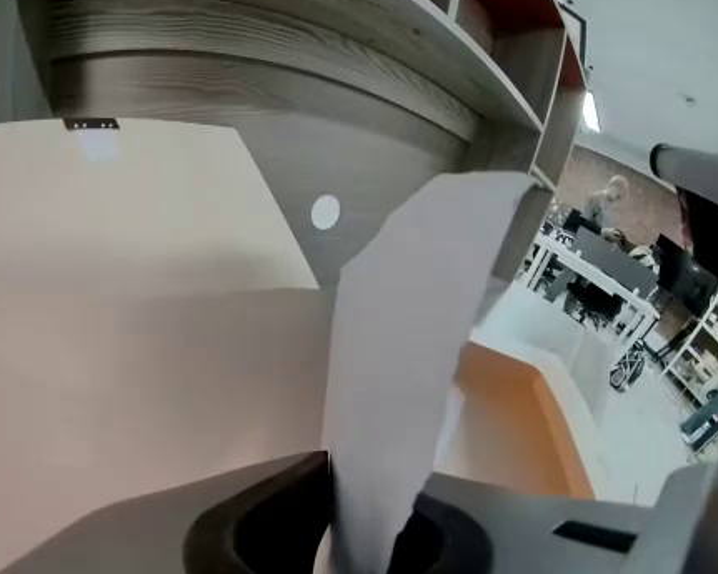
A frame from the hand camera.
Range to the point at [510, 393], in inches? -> Approximately 10.4 in.
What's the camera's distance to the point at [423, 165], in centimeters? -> Approximately 44.6 cm.
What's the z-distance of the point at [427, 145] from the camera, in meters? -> Approximately 0.428 m.
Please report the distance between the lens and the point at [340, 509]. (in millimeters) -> Approximately 72 mm.
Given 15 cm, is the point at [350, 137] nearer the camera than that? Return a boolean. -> False
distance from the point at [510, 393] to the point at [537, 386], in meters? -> Approximately 0.032 m.
